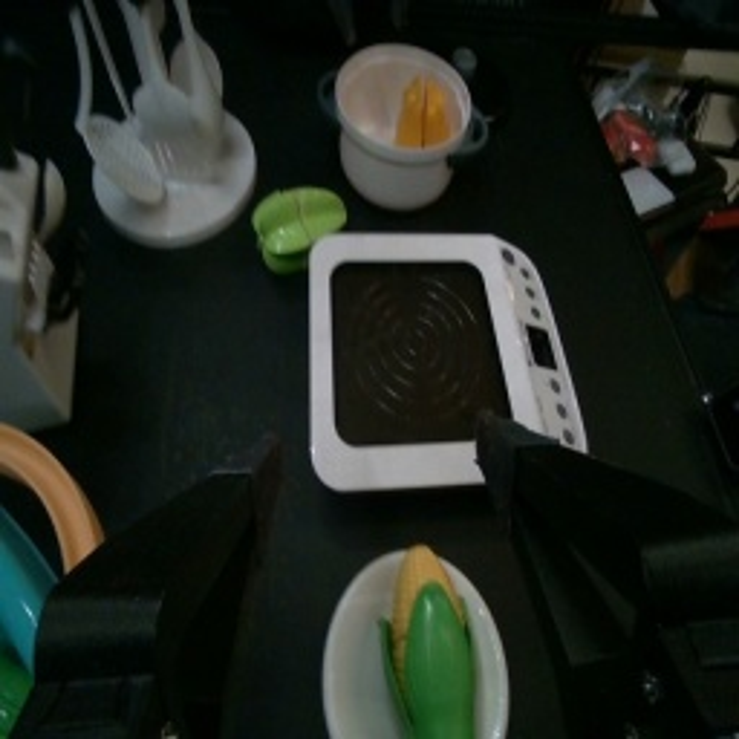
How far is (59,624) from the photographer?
0.069 metres

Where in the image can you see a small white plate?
[353, 659]

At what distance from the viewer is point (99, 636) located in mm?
68

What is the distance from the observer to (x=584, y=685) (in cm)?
10.0

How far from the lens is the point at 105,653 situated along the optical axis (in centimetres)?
6.8

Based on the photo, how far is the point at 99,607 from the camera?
70mm

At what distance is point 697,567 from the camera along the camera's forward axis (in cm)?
7.3

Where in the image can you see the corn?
(422, 642)

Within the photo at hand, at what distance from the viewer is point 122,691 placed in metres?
0.068

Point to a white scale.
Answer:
(434,347)
